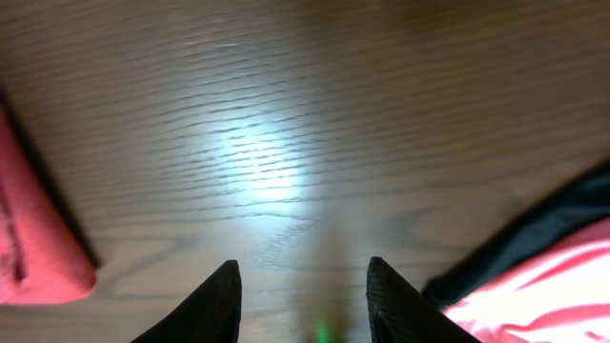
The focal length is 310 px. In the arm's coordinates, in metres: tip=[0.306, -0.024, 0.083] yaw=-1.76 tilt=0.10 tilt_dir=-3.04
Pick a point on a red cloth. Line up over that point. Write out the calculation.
Red cloth: at (48, 271)
Spot straight below the gripper: (298, 147)
Offset right in the image ~ -0.168 m
Offset up in the image ~ -0.083 m
Image right, in the arm's axes = (cos(yaw), sin(yaw)) = (cos(-1.76), sin(-1.76)) = (-0.188, -0.982)
Image up, in the arm's axes = (-sin(yaw), cos(yaw)) = (0.982, -0.188)
Move = offset right * image right + offset up * image up = -0.168 * (-0.188, -0.982) + (-0.083) * (0.982, -0.188) = (-0.050, 0.181) m
New position = tip + move = (0.306, -0.024) + (-0.050, 0.181) = (0.256, 0.157) m
Length of the move = sqrt((-0.050)**2 + 0.181**2) = 0.188 m
Lined up before moving (within 0.02 m)? 0.188 >= 0.02, so no
